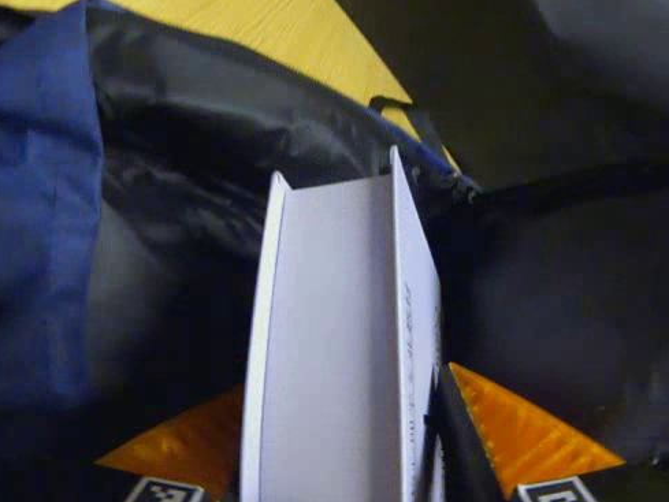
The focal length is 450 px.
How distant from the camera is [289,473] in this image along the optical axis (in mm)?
86

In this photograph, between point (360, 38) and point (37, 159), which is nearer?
point (37, 159)

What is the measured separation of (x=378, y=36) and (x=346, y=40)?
0.149 ft

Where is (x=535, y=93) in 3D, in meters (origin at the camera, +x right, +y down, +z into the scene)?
(0.220, -0.191, 0.407)

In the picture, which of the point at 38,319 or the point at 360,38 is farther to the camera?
the point at 360,38

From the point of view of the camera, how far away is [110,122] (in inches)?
4.99

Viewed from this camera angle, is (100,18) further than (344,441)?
Yes

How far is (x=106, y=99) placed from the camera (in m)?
0.12

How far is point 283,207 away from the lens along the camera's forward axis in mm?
123

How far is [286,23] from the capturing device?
307 mm

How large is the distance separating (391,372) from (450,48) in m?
0.42

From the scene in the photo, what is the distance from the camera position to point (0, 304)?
9.8 cm

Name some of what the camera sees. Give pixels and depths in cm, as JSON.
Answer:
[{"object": "white book", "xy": [337, 416], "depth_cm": 9.0}]

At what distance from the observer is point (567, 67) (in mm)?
362

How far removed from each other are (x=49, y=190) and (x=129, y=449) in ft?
0.29

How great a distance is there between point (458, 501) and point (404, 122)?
0.42m

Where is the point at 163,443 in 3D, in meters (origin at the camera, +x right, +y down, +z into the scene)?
(-0.045, 0.059, 0.098)

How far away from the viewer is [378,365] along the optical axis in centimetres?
9.3
